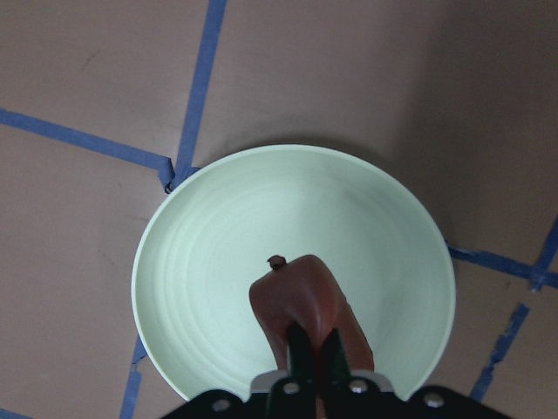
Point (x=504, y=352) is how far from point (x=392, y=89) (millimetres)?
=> 192
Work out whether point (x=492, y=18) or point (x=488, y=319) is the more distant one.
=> point (x=488, y=319)
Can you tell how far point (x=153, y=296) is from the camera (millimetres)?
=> 267
